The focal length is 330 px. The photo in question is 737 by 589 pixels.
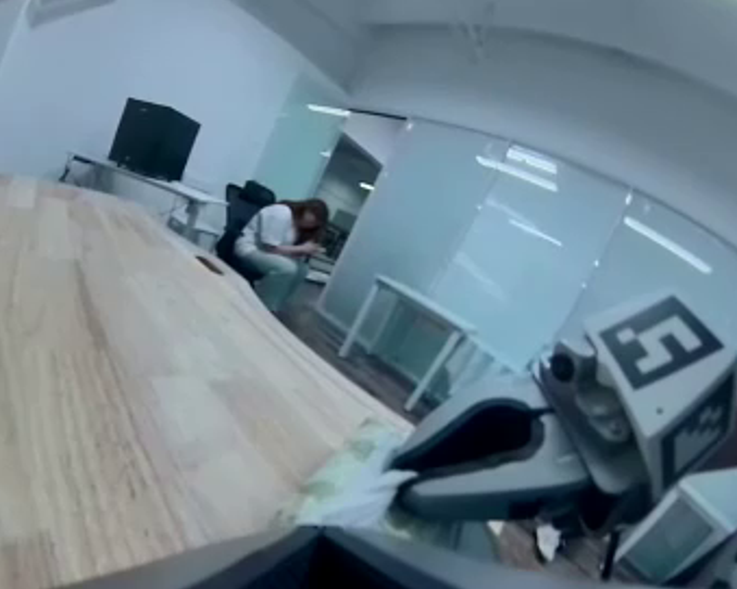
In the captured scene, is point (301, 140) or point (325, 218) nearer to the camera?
point (325, 218)

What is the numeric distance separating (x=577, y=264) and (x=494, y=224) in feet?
2.557

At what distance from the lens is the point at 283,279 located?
8.055ft

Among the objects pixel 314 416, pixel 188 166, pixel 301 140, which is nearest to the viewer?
pixel 314 416

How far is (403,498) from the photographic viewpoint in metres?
0.163

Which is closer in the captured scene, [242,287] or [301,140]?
[242,287]

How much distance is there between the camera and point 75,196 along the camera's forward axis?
744 millimetres

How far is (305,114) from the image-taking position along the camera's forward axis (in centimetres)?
374.3

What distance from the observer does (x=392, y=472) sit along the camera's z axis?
0.179 metres

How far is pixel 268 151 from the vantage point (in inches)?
139.19

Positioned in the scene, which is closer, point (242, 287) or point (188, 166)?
point (242, 287)

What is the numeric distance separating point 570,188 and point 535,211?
14.44 inches

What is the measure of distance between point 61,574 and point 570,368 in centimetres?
29.4

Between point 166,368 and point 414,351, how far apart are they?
2960 mm

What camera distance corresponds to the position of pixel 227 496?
0.172 m

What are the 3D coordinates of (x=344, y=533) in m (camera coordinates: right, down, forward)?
(-0.006, 0.077, 0.089)

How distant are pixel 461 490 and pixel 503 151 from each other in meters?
3.473

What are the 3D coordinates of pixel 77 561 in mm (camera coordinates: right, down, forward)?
(-134, 119, 82)

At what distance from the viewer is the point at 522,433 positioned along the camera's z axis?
19.6cm

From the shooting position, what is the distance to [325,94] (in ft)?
12.631

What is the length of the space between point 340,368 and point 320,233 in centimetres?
109.3

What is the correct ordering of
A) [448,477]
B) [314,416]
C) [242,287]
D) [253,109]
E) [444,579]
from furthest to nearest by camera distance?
1. [253,109]
2. [242,287]
3. [314,416]
4. [448,477]
5. [444,579]

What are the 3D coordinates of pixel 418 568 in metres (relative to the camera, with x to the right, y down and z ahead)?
(0.015, 0.066, 0.064)
